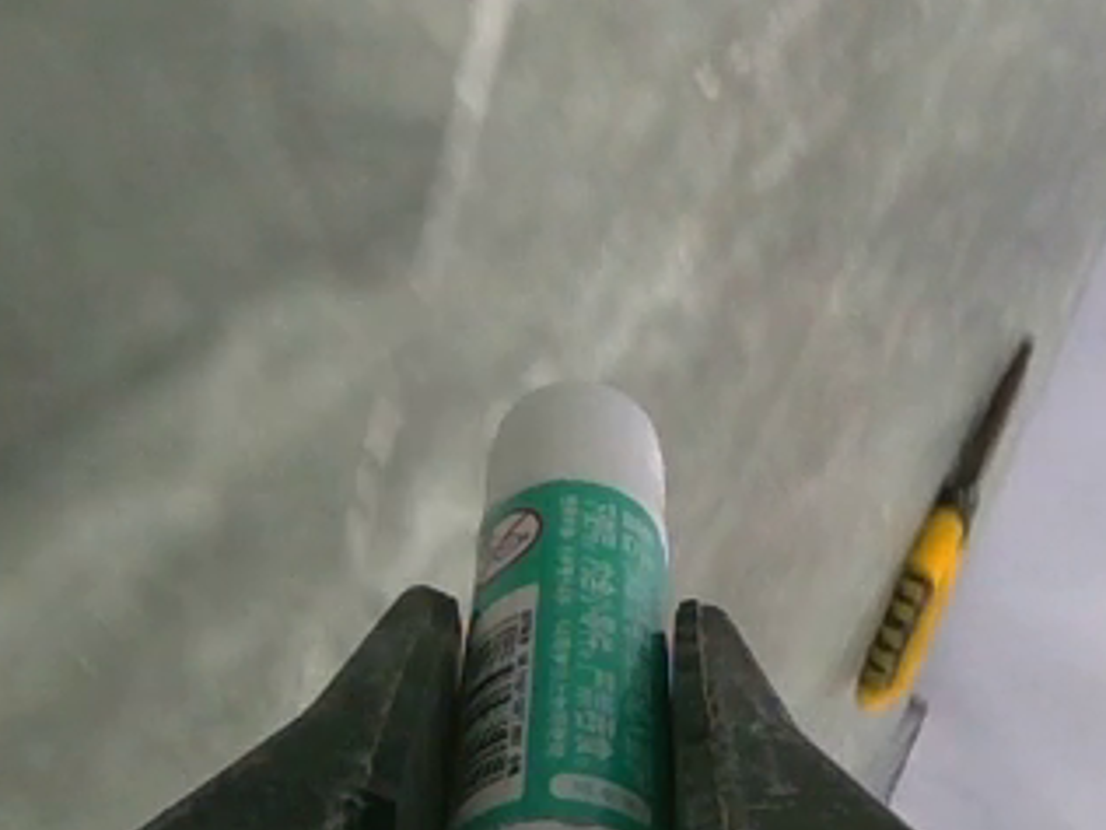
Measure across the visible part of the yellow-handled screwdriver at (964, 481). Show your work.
Actual span ≈ 16.1 cm
Endpoints: (874, 708), (1020, 344)
Span in pixels = √((1020 − 874)² + (708 − 344)²) = 392 px
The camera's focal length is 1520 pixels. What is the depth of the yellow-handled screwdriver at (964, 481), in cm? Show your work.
Depth = focal length × actual span ÷ span in pixels = 1520 × 16.1 ÷ 392 = 62.4 cm
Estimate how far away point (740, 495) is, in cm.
36.5
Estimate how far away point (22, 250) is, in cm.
13.5
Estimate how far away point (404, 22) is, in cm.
17.0
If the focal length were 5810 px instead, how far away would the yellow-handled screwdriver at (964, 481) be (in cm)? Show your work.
Depth = focal length × actual span ÷ span in pixels = 5810 × 16.1 ÷ 392 = 238.6 cm
